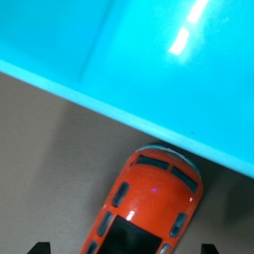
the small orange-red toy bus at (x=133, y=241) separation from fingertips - 0.029 m
